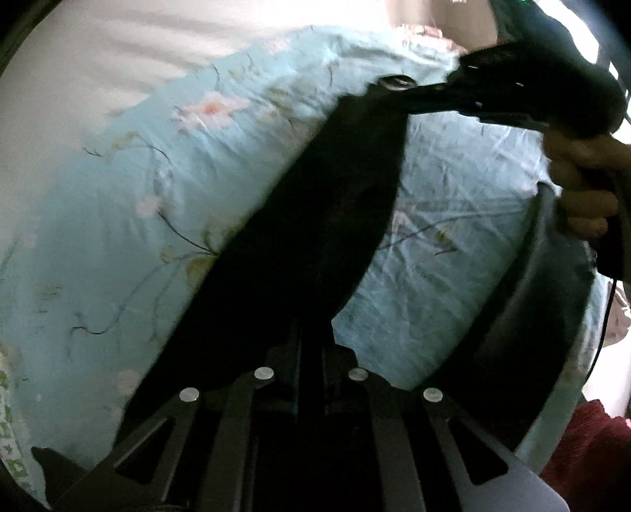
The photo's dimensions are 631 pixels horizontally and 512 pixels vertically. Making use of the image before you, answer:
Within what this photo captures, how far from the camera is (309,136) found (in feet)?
0.788

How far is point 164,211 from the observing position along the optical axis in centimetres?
20.5

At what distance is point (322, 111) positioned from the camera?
25.5cm

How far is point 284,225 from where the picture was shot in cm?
16.9

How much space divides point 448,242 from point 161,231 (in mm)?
247

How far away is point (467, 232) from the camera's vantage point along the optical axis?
0.162 m

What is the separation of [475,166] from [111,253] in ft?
1.240

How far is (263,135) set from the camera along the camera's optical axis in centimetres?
25.1

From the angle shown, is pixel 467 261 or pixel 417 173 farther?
pixel 417 173

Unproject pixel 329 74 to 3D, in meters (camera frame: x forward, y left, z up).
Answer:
(0.294, -0.029, 0.300)

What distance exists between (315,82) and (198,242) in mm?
289

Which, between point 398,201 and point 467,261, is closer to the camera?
point 467,261

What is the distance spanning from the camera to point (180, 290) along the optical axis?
17.0 centimetres

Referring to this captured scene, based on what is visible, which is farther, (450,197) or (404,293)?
(450,197)

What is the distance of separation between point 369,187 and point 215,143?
0.191 m

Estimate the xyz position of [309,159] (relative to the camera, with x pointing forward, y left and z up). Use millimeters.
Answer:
(206, 1, 96)

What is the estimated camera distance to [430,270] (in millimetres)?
159
